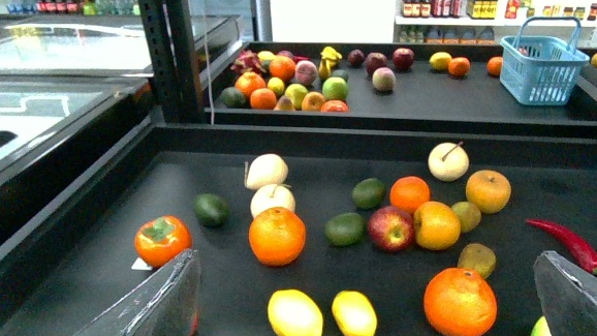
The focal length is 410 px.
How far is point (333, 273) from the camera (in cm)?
70.1
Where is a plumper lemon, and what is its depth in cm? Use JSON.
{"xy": [296, 317], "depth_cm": 56.5}
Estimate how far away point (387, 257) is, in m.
0.728
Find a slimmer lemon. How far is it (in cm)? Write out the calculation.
Location: (353, 315)
Endpoints: (337, 325), (373, 307)
Size in pixels = sqrt((373 - 337)^2 + (325 - 307)^2) = 40 px
Actual size ≈ 5.8 cm
Depth = focal length * actual size / size in pixels = 410 * 5.8 / 40 = 59.5 cm
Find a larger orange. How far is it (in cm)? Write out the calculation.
Location: (460, 304)
Endpoints: (431, 326), (488, 283)
Size in pixels = sqrt((488 - 431)^2 + (326 - 283)^2) = 71 px
Actual size ≈ 10.0 cm
Depth = focal length * actual size / size in pixels = 410 * 10.0 / 71 = 57.7 cm
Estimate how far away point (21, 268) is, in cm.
64.4
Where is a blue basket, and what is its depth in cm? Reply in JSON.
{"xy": [542, 70], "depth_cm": 143.3}
